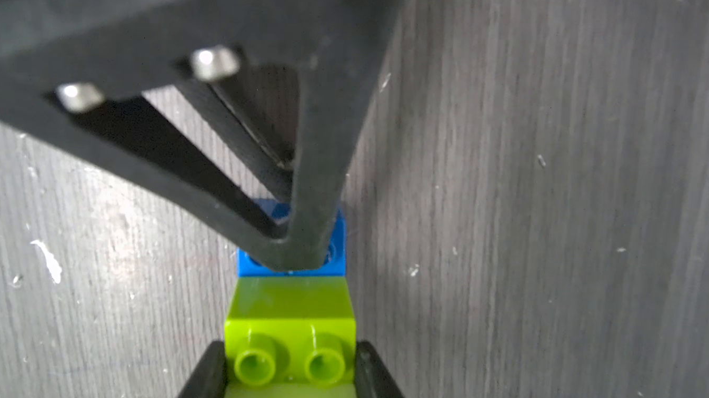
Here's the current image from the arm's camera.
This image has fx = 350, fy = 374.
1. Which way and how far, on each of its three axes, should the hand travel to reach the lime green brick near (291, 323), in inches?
0.1 left, 0.6 up, 0.1 back
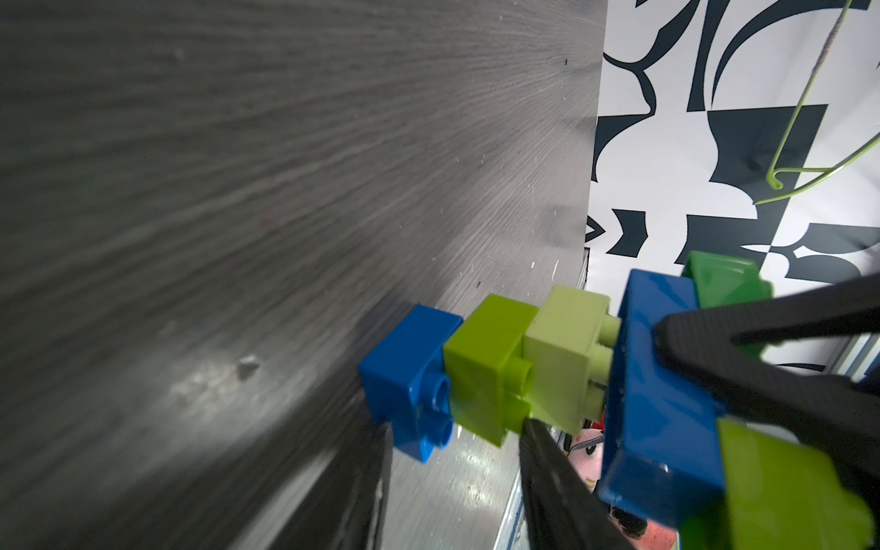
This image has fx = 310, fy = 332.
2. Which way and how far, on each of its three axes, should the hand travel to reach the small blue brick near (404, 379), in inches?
0.4 left, 1.2 up, 0.3 back
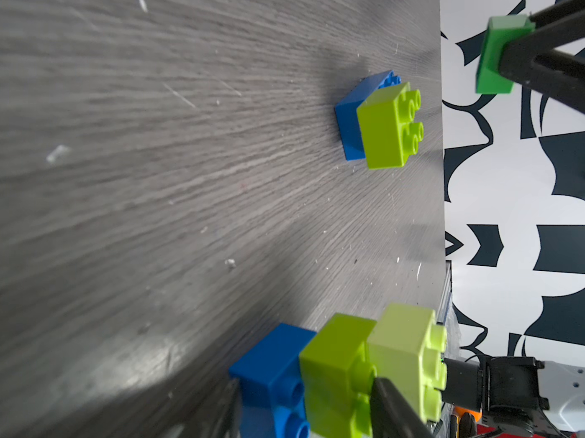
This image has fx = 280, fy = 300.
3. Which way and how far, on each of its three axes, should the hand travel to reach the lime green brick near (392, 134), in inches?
1.8 right, 2.8 up, 2.9 forward
